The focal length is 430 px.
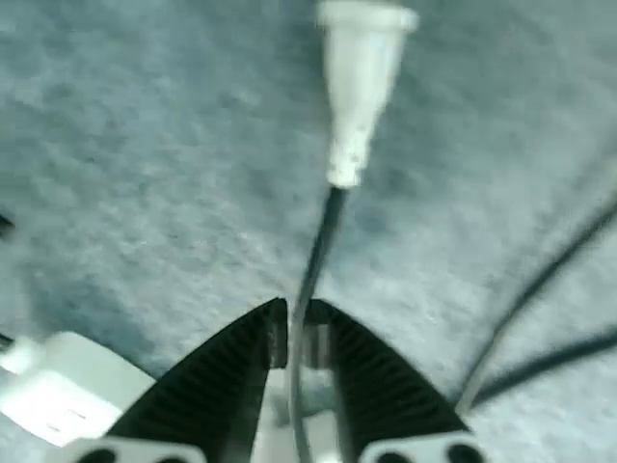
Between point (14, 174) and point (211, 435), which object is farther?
point (14, 174)

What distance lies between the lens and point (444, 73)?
104 millimetres

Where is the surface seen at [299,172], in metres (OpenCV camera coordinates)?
(-0.006, -0.016, 0.117)

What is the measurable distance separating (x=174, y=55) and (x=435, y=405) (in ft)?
0.32

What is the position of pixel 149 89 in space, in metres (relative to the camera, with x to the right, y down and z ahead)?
(-0.043, -0.036, 0.109)

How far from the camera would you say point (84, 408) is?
0.430ft

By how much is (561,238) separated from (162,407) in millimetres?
109

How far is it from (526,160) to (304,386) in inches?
3.99

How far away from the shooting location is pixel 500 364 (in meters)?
0.14

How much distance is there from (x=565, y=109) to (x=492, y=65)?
0.85 inches

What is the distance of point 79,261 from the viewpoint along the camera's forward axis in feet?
0.44

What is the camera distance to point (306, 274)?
0.13m

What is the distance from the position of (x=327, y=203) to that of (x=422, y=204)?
1.03 inches

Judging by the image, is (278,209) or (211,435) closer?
(211,435)

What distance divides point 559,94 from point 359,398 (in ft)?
0.28

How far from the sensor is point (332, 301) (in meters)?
0.14

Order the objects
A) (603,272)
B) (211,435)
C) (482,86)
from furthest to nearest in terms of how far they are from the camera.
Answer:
(603,272), (482,86), (211,435)

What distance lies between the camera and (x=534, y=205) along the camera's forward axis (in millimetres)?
117

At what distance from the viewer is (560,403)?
5.84 inches

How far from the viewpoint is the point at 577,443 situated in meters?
0.16

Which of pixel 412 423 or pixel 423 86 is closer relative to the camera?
pixel 412 423

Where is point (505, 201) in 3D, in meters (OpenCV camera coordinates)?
(0.050, -0.008, 0.117)

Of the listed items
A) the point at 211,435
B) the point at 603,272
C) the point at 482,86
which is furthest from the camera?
the point at 603,272
